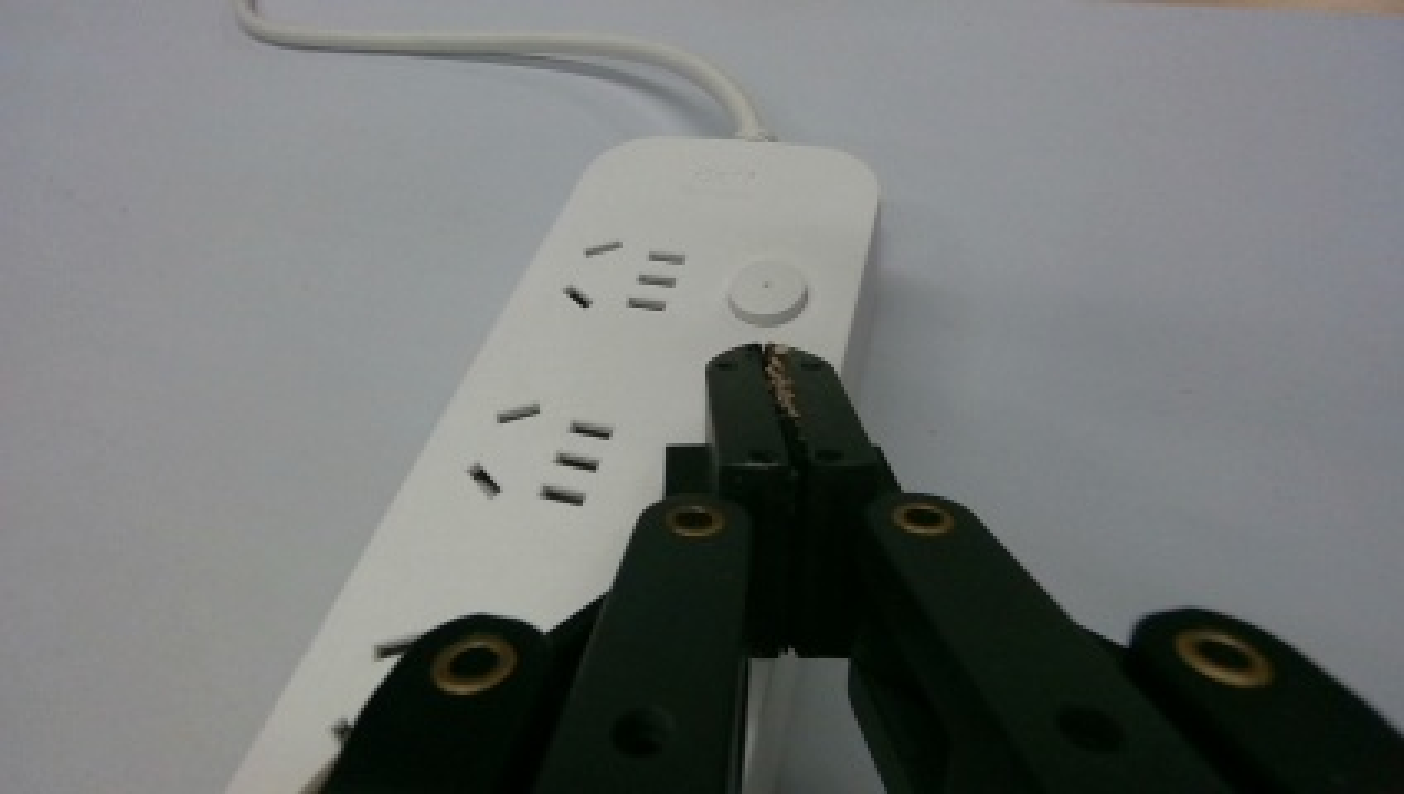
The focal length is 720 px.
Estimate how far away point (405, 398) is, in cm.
17.3
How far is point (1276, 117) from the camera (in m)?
0.191
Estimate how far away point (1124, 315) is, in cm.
16.0
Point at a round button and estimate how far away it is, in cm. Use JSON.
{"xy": [766, 289], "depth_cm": 13.2}
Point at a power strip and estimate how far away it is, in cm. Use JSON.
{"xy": [700, 259], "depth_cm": 14.2}
